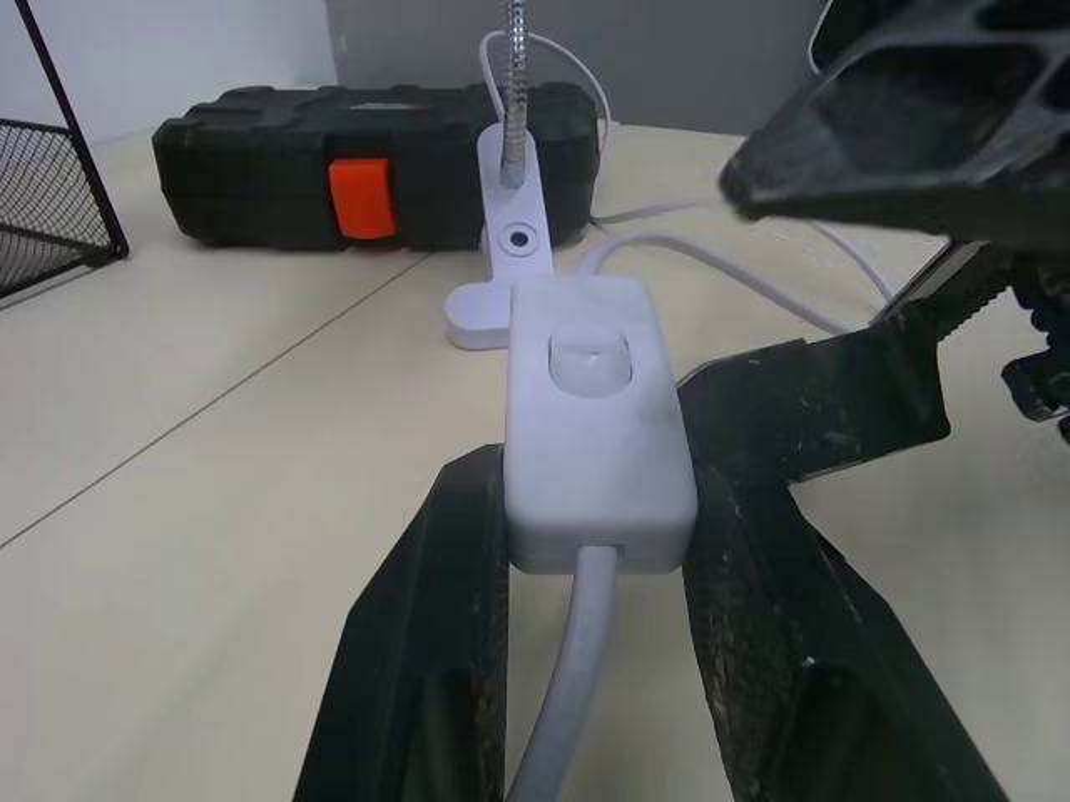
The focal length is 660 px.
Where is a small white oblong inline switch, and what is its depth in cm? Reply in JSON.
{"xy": [589, 355], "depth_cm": 9.6}
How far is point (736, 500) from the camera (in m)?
0.075
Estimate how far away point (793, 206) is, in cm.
7.3
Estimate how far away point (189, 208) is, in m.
0.372
